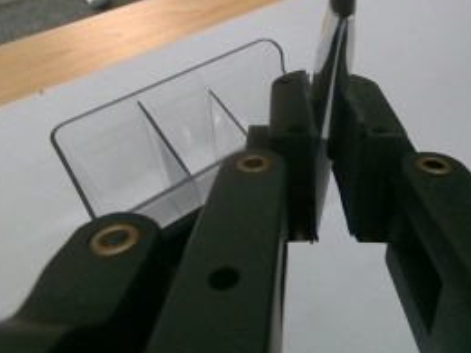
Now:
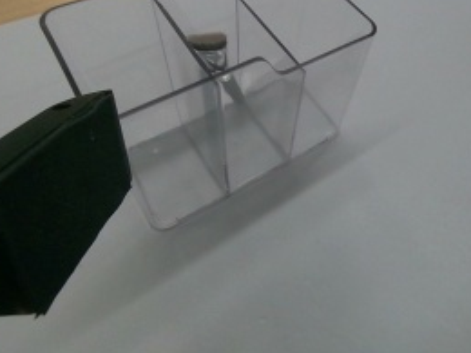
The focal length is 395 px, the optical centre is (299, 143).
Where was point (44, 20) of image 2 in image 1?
[54, 136]
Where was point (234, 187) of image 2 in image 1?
hidden
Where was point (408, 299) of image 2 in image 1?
[368, 337]
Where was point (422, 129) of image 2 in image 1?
hidden
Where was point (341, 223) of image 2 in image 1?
[309, 272]
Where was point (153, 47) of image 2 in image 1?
[141, 139]
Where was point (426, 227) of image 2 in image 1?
[383, 271]
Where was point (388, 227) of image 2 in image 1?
[350, 273]
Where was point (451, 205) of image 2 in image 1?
hidden
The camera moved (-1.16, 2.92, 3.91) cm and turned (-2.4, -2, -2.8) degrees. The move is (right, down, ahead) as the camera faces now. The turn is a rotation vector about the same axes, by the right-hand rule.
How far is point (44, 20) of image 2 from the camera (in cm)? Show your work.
Same point in image 1: (54, 136)
Lens distortion: small
With the camera's turn undone = (54, 136) rotated by (2.4, 2, 2.8) degrees = (73, 108)
Parallax in y = 108 - 20 = 88 px
Pixels from centre = 108 - 143 = -35 px
Depth = (focal length * move down - pixels from centre * move ahead) / parallax = (395 * 2.92 - (-35) * 3.91) / 88 = (1153.4 - (-136.85)) / 88 = 1290.25 / 88 = 14.7 cm
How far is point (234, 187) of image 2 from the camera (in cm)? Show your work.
Same point in image 1: hidden, so can't triangulate
Depth ≈ 22.1 cm
